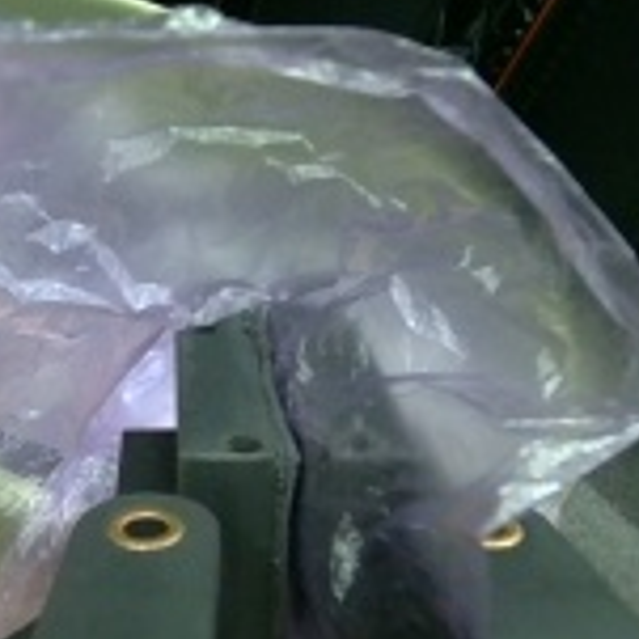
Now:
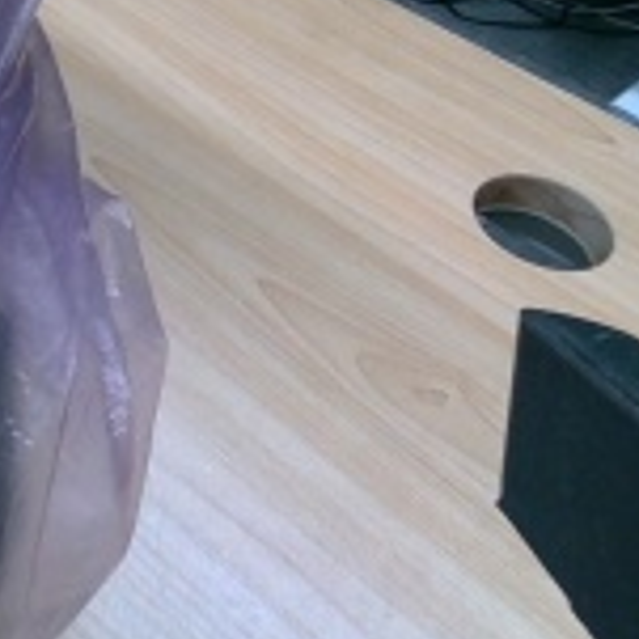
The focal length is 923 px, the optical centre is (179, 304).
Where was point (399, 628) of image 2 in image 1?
out of view
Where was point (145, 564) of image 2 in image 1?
out of view
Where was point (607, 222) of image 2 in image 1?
out of view
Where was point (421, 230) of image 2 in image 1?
out of view
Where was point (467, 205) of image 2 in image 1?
out of view
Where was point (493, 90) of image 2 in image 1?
hidden
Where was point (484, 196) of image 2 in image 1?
out of view
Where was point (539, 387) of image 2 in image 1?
on the gripper
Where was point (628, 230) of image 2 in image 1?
out of view
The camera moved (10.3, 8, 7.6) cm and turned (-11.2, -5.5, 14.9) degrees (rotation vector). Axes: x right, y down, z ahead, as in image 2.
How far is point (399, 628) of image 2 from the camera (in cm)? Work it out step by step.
Match in image 1: out of view, so can't triangulate
Depth by eye ≈ 21.4 cm
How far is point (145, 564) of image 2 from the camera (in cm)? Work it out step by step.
Match in image 1: out of view, so can't triangulate
Depth by eye ≈ 21.8 cm
